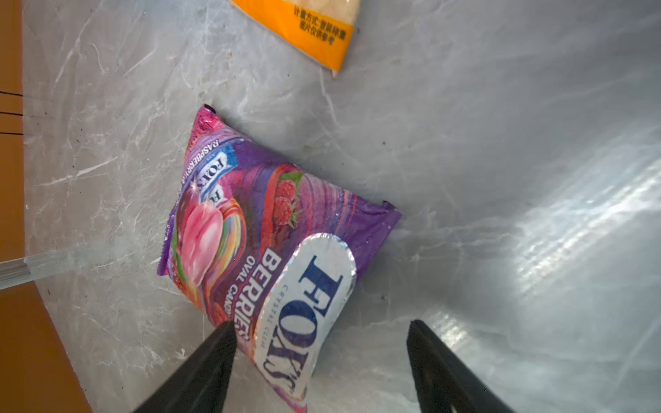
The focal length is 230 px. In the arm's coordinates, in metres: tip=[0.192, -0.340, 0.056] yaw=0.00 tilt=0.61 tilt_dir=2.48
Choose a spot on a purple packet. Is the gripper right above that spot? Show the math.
Purple packet: at (274, 240)
Where the gripper would land: (329, 324)
Gap right in the picture ≈ -0.028 m
Gap up in the picture ≈ 0.033 m
Picture right, in the arm's axes = (cos(yaw), sin(yaw)) = (cos(0.00), sin(0.00)) = (1.000, 0.000)
Picture up, in the arm's axes = (-sin(yaw), cos(yaw)) = (0.000, 1.000)
Move = gap right * picture right + gap up * picture up = -0.028 * (1.000, 0.000) + 0.033 * (0.000, 1.000) = (-0.028, 0.033) m
Target = tip + move = (0.192, -0.340) + (-0.028, 0.033) = (0.164, -0.307) m
Distance to move = sqrt((-0.028)^2 + 0.033^2) = 0.043 m
Lined up (within 0.02 m)? 0.043 >= 0.02, so no
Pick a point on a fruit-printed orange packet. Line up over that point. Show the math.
Fruit-printed orange packet: at (313, 23)
Where the gripper would land: (329, 324)
Gap right in the picture ≈ -0.017 m
Gap up in the picture ≈ 0.128 m
Picture right, in the arm's axes = (cos(yaw), sin(yaw)) = (cos(0.00), sin(0.00)) = (1.000, 0.000)
Picture up, in the arm's axes = (-sin(yaw), cos(yaw)) = (0.000, 1.000)
Move = gap right * picture right + gap up * picture up = -0.017 * (1.000, 0.000) + 0.128 * (0.000, 1.000) = (-0.017, 0.128) m
Target = tip + move = (0.192, -0.340) + (-0.017, 0.128) = (0.175, -0.212) m
Distance to move = sqrt((-0.017)^2 + 0.128^2) = 0.129 m
Lined up already (within 0.02 m)? 0.129 >= 0.02, so no
